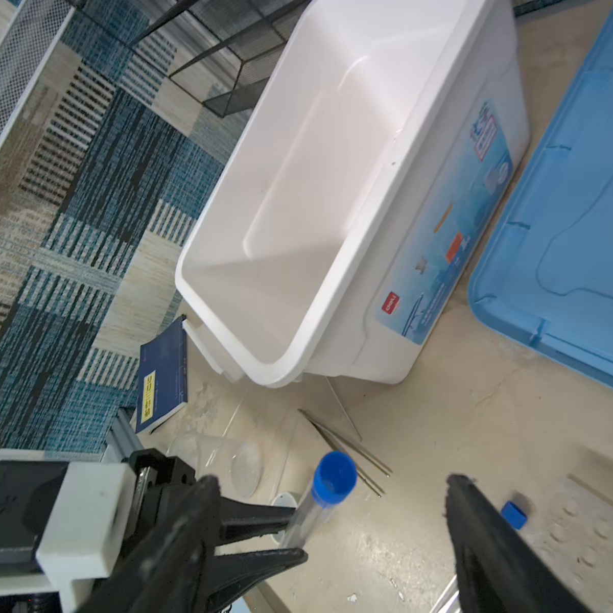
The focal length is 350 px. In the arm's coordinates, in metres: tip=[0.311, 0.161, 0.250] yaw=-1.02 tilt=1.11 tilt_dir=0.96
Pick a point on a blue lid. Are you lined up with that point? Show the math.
Blue lid: pixel (333, 481)
Where the gripper would land if it went straight down: (528, 499)
Error right in the image ≈ -0.025 m
Error up in the image ≈ 0.006 m
Image right, in the arm's axes = (cos(yaw), sin(yaw)) = (cos(-1.02), sin(-1.02)) = (0.523, -0.852)
Image up, in the arm's axes = (-sin(yaw), cos(yaw)) = (0.852, 0.523)
Move = error right · image right + error up · image up = -0.025 · (0.523, -0.852) + 0.006 · (0.852, 0.523) = (-0.008, 0.024) m
Target = tip + move = (0.311, 0.161) + (-0.008, 0.024) = (0.303, 0.185) m
Length of the move = √((-0.008)² + 0.024²) = 0.025 m
Lined up (within 0.02 m)? 0.025 ≥ 0.02, so no
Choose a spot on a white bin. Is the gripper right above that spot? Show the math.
White bin: pixel (347, 315)
Where the gripper would land if it went straight down: (528, 499)
Error right in the image ≈ -0.058 m
Error up in the image ≈ 0.105 m
Image right, in the arm's axes = (cos(yaw), sin(yaw)) = (cos(-1.02), sin(-1.02)) = (0.523, -0.852)
Image up, in the arm's axes = (-sin(yaw), cos(yaw)) = (0.852, 0.523)
Move = error right · image right + error up · image up = -0.058 · (0.523, -0.852) + 0.105 · (0.852, 0.523) = (0.059, 0.104) m
Target = tip + move = (0.311, 0.161) + (0.059, 0.104) = (0.370, 0.265) m
Length of the move = √(0.059² + 0.104²) = 0.120 m
Lined up (within 0.02 m)? 0.120 ≥ 0.02, so no
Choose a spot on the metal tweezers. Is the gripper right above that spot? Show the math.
Metal tweezers: pixel (326, 432)
Where the gripper would land if it went straight down: (528, 499)
Error right in the image ≈ -0.194 m
Error up in the image ≈ 0.064 m
Image right, in the arm's axes = (cos(yaw), sin(yaw)) = (cos(-1.02), sin(-1.02)) = (0.523, -0.852)
Image up, in the arm's axes = (-sin(yaw), cos(yaw)) = (0.852, 0.523)
Move = error right · image right + error up · image up = -0.194 · (0.523, -0.852) + 0.064 · (0.852, 0.523) = (-0.047, 0.199) m
Target = tip + move = (0.311, 0.161) + (-0.047, 0.199) = (0.264, 0.360) m
Length of the move = √((-0.047)² + 0.199²) = 0.204 m
Lined up (within 0.02 m)? 0.204 ≥ 0.02, so no
